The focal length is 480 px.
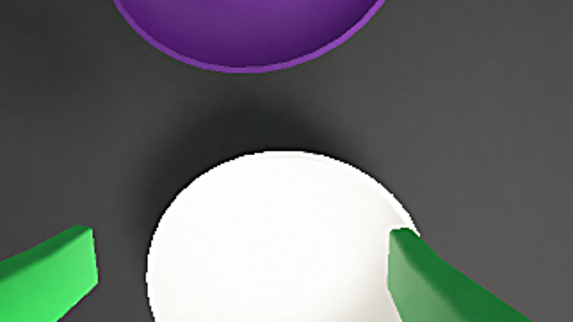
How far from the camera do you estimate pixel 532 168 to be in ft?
0.89

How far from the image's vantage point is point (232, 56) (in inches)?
9.74

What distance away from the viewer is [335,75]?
10.65 inches

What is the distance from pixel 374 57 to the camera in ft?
0.88

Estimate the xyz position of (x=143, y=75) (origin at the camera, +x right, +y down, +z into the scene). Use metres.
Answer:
(-0.087, -0.051, 0.277)

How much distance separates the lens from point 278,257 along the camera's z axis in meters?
0.28

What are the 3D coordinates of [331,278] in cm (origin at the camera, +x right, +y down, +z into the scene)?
(2.7, 7.1, 28.4)

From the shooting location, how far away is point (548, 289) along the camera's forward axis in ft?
0.92

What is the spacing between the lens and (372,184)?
0.717ft

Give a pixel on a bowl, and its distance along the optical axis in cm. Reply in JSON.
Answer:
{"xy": [280, 280], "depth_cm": 28.6}

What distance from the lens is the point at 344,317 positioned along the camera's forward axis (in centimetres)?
27.7
